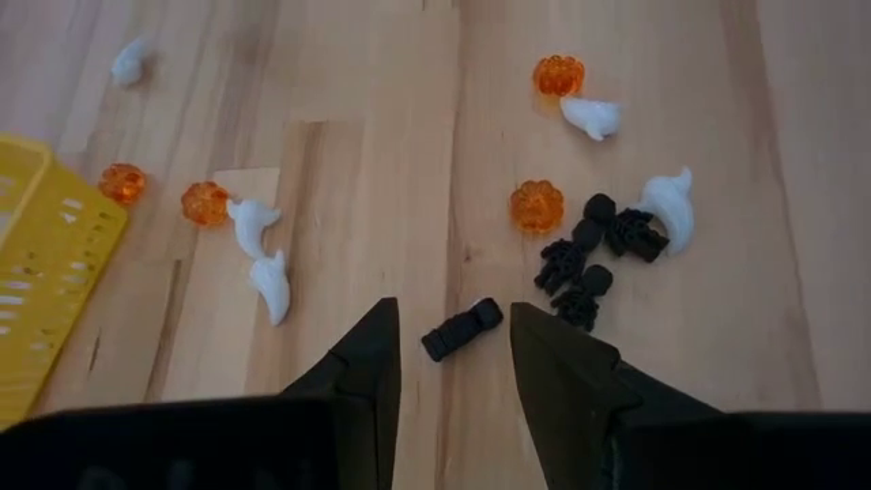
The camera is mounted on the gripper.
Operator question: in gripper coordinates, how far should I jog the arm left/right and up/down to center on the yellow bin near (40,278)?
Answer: 197 mm to the left; 27 mm down
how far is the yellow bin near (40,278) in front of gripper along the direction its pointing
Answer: 90 mm
